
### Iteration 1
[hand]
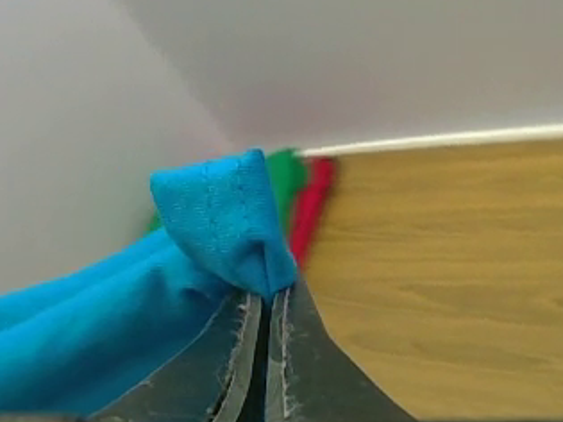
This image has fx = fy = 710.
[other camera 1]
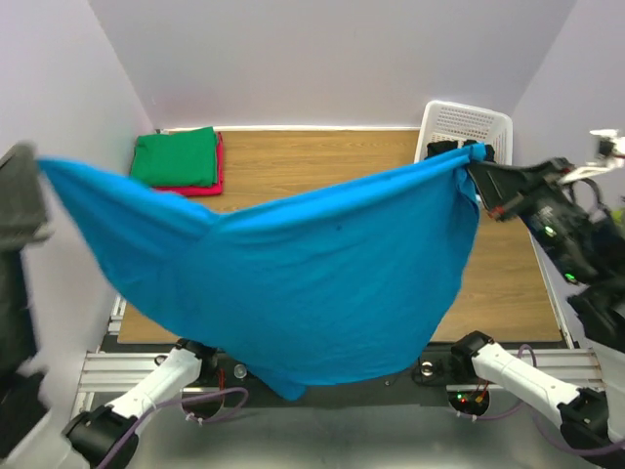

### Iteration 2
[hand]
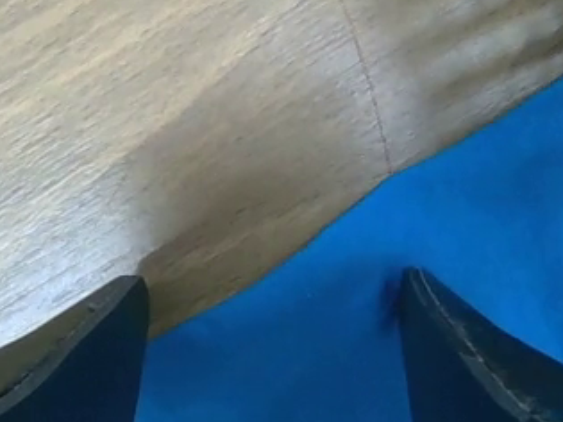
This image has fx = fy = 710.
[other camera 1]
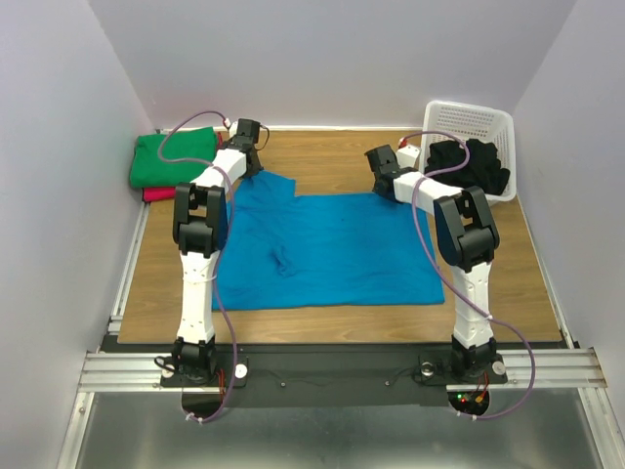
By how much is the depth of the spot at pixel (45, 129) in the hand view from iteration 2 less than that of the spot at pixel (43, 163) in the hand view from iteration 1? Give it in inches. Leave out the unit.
31.4
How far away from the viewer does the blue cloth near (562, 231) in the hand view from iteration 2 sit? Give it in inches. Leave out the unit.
5.9
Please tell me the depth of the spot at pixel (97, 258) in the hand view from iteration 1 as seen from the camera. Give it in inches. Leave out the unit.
39.8
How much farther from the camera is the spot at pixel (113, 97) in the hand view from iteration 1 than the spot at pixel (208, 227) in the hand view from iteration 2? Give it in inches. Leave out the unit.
34.8
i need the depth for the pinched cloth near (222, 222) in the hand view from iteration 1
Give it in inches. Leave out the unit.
5.3
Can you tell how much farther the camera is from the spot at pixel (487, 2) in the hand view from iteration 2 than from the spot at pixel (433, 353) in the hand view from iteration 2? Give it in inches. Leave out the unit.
1.3
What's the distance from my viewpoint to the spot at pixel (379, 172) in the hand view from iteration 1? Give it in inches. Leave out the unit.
38.9
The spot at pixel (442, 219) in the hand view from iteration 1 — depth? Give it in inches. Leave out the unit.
33.9
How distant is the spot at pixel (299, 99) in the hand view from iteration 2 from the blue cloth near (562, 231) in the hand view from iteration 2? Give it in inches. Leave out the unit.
2.5
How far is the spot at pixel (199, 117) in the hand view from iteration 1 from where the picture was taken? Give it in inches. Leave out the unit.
45.8
